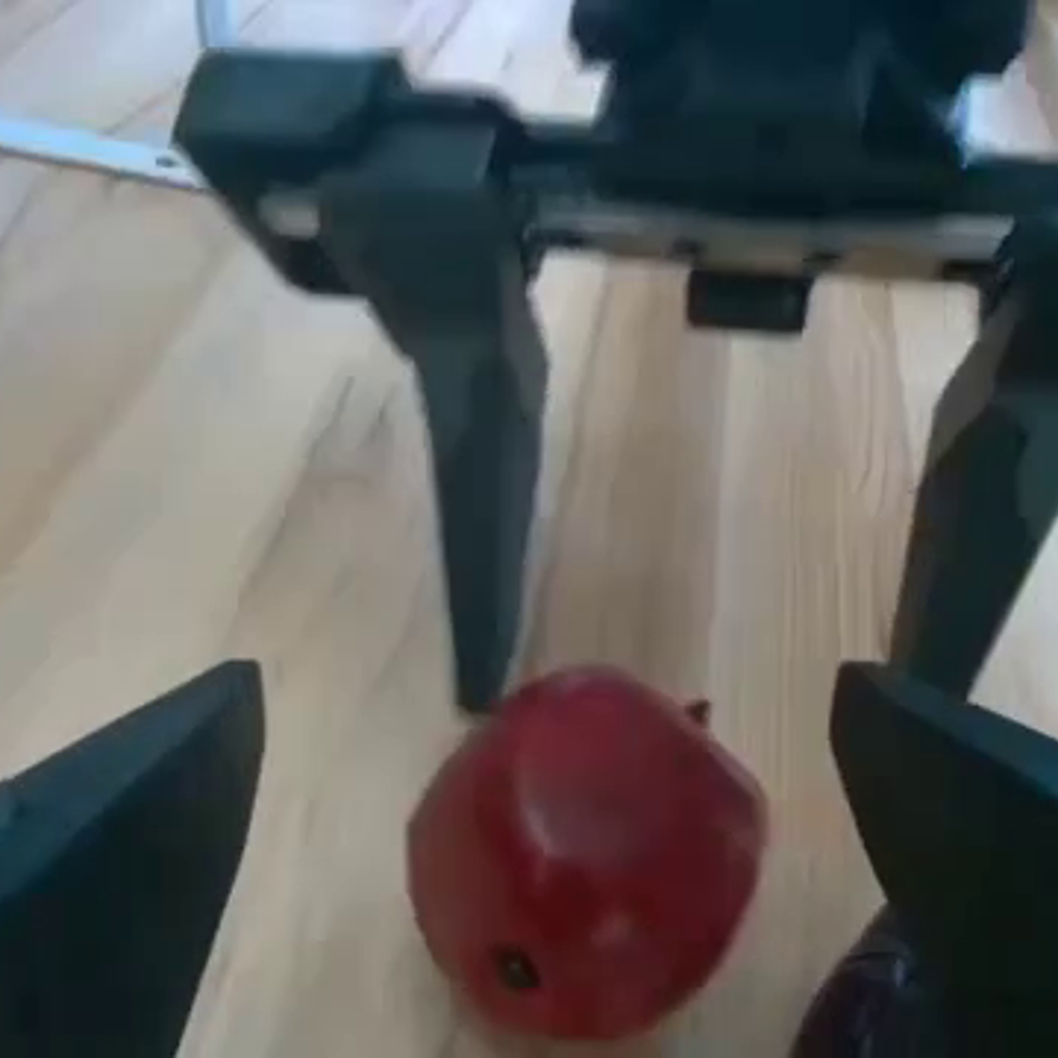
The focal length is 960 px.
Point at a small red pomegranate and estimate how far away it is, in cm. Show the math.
Position in the image: (586, 827)
Endpoints: (459, 986), (710, 735)
Apparent size = √((710 - 459)² + (986 - 735)²) = 355 px
Actual size ≈ 4.4 cm
Depth = focal length · actual size / apparent size = 960 · 4.4 / 355 = 11.9 cm
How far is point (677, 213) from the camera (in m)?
0.148
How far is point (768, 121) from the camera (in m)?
0.133
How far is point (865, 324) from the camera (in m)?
0.253
